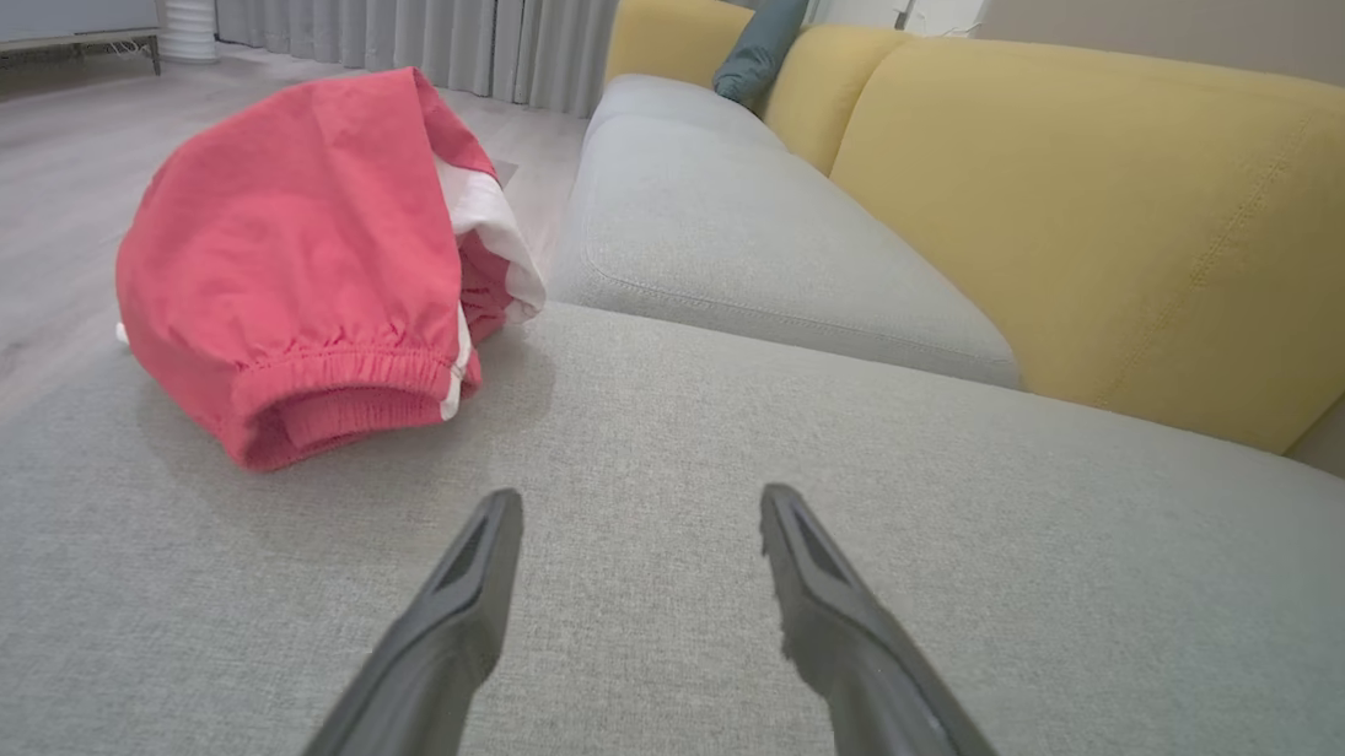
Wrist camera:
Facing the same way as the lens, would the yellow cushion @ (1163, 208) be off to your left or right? right
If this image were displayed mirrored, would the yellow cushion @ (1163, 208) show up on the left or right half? left
